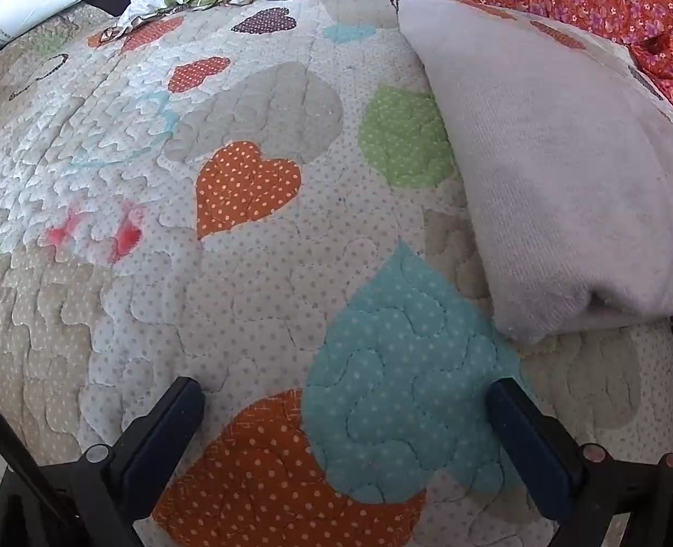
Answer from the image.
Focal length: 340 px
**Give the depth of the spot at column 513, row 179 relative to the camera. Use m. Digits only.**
0.108

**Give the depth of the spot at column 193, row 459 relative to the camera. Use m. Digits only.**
0.093

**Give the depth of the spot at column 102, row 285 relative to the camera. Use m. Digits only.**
0.123

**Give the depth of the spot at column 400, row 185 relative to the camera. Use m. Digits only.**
0.150

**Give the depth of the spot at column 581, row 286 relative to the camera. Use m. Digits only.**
0.083

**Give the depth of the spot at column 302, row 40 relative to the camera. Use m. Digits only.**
0.252

